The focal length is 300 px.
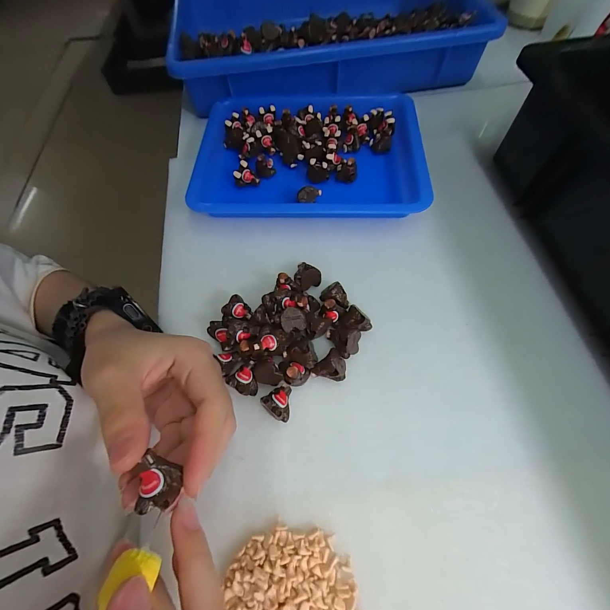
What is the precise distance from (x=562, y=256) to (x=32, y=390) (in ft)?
1.415

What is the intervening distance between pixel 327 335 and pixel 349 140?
21.6 centimetres

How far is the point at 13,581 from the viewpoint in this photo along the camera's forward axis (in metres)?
0.134

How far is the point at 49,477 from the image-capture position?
16.2 cm

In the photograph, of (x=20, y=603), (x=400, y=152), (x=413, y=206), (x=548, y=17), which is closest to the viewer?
(x=20, y=603)

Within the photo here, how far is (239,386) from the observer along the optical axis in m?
0.205

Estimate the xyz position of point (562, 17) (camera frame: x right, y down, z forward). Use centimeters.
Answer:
(34.1, -38.1, 39.5)

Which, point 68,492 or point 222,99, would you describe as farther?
point 222,99

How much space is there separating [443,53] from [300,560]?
490 millimetres

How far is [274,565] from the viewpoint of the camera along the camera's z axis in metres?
0.165

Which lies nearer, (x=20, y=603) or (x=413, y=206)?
(x=20, y=603)

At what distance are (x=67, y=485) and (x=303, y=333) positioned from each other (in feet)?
0.538

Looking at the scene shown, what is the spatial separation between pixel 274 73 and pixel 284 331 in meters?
0.291

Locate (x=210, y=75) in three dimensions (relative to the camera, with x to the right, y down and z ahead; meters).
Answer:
(-0.099, -0.242, 0.314)

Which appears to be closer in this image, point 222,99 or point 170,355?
point 170,355

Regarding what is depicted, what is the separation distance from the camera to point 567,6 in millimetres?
385

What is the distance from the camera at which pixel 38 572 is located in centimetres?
14.2

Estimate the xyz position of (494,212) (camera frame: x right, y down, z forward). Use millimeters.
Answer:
(182, -89, 286)

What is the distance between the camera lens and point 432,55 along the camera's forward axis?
0.340 meters

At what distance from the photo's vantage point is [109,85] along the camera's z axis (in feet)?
5.493

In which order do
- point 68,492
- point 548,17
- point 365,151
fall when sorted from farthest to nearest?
1. point 548,17
2. point 365,151
3. point 68,492

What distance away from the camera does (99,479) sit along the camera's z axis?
0.596ft

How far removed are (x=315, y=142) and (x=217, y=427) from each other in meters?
0.277
